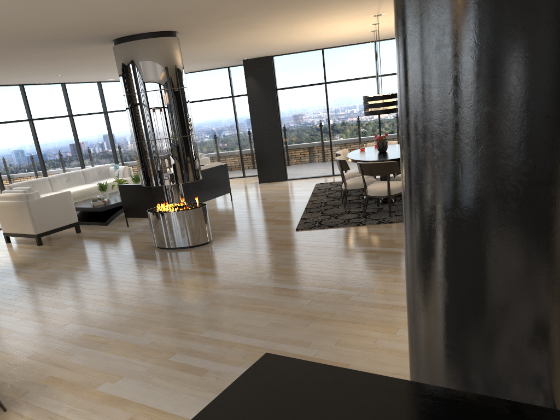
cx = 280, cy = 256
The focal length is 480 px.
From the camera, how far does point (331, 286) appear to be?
4694mm

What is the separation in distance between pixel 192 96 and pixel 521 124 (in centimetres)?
1151

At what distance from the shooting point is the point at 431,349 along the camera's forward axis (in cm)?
217

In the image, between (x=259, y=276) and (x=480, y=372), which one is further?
(x=259, y=276)

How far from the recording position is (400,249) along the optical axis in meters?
5.52

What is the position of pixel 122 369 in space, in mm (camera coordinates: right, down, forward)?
(-1174, 849, 3605)

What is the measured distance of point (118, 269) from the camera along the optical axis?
6.07 metres

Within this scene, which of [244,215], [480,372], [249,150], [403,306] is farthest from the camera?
[249,150]

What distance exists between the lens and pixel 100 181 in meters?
11.0

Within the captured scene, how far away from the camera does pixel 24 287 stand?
19.2ft

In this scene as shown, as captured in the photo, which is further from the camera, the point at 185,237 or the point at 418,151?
the point at 185,237

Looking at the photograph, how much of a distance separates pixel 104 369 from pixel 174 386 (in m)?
0.70

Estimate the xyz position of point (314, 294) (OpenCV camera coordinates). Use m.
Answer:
(0.32, 0.36, 4.55)

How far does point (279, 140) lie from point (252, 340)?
791 cm

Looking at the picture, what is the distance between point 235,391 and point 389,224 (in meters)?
5.65

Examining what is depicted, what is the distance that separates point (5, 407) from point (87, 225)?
6202mm

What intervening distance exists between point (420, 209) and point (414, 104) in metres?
0.42

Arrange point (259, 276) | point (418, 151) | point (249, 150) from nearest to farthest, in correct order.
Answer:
point (418, 151) < point (259, 276) < point (249, 150)

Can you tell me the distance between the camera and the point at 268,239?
6572 mm

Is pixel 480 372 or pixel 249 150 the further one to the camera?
pixel 249 150

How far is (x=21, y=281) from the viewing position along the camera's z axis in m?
6.08

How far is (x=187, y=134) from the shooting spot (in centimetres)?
625

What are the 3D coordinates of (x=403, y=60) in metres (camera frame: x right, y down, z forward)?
(0.48, -0.76, 1.88)
